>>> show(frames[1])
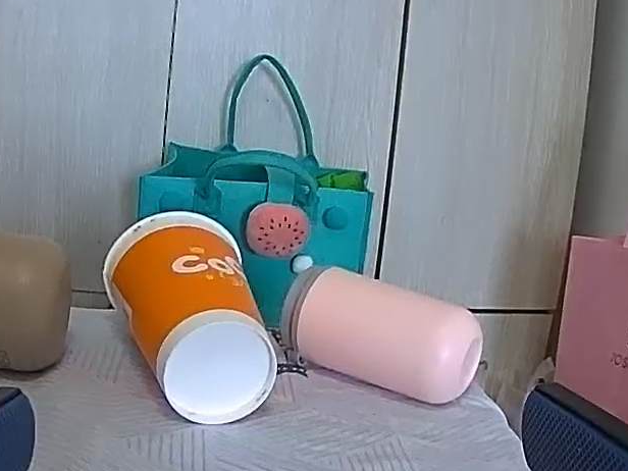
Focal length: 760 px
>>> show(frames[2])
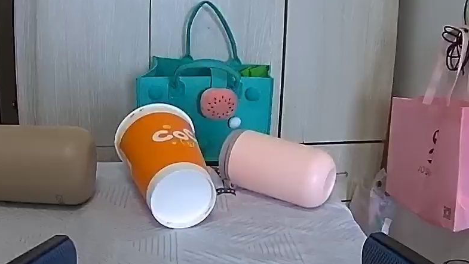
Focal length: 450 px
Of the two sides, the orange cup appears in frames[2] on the left.
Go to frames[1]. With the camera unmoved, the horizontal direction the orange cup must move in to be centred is right.
